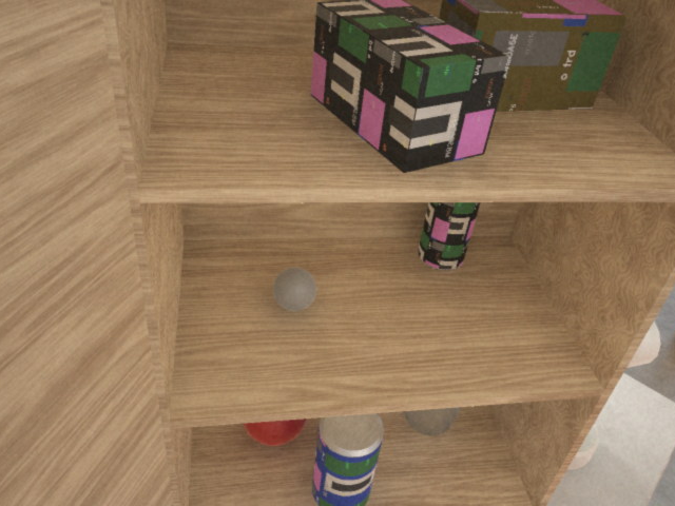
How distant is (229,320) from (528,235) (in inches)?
13.81

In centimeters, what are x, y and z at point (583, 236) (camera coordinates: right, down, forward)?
(23.8, -1.6, 57.2)

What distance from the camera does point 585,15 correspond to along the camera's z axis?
446 millimetres

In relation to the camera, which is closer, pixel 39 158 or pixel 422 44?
pixel 39 158

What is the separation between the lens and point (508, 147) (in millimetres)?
432

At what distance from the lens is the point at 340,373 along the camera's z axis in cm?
53.2

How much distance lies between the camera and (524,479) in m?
0.70

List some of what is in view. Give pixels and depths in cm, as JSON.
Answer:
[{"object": "box", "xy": [406, 80], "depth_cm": 35.9}, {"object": "ball", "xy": [294, 289], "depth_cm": 56.2}, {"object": "can", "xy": [346, 459], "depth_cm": 58.4}]

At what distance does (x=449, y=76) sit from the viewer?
14.07 inches

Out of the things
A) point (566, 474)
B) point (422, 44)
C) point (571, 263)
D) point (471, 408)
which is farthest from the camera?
point (471, 408)

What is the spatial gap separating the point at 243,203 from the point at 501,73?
341 mm

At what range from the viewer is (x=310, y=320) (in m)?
0.58

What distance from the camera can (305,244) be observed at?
677 millimetres

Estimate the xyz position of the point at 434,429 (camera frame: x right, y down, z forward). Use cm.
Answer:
(11.9, 21.9, 73.7)

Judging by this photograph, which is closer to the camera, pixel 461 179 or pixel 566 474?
pixel 461 179

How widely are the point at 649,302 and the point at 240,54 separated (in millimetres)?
403

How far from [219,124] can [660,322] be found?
82.91 inches

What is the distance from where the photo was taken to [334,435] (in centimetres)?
59.3
